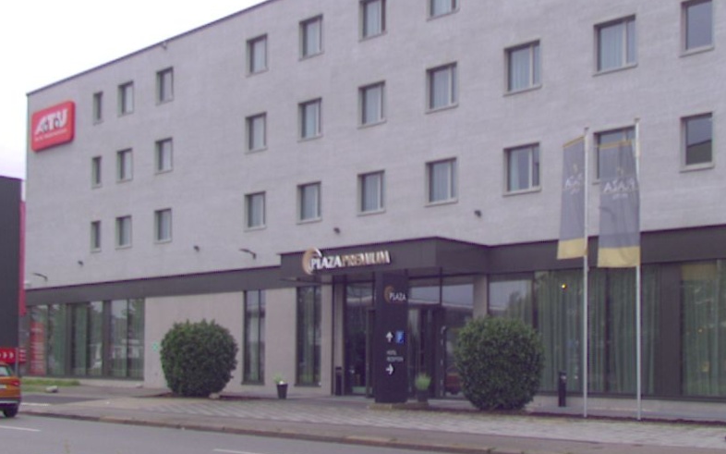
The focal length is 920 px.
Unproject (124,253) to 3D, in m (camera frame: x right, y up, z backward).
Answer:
(-11.25, -1.26, -43.83)

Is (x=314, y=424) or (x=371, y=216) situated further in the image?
(x=371, y=216)

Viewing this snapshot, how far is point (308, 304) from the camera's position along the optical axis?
35513 mm

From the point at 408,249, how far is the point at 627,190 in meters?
8.03

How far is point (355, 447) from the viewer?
710 inches

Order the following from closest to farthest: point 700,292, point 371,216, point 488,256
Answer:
point 700,292
point 488,256
point 371,216

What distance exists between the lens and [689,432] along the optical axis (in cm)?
1809

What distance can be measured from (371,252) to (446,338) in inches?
155

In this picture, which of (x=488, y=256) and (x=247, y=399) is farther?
(x=247, y=399)

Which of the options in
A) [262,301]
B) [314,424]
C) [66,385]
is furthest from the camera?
[66,385]

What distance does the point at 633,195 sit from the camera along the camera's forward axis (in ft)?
72.0

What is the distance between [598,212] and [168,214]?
24.4m

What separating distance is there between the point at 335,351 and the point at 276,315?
11.5ft

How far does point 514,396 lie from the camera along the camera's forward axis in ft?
74.9

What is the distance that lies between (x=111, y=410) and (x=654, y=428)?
17660mm

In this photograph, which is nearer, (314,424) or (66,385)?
(314,424)

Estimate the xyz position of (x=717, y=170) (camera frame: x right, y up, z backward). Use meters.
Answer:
(9.41, 1.42, -24.55)

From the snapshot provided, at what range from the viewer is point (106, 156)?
45.8m

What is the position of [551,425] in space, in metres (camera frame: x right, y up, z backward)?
(4.22, -4.30, -20.16)

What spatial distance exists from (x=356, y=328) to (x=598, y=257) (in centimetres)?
1295

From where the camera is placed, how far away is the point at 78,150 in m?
47.7

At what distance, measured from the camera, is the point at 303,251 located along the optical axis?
35.4 m

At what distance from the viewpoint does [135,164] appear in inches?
1729
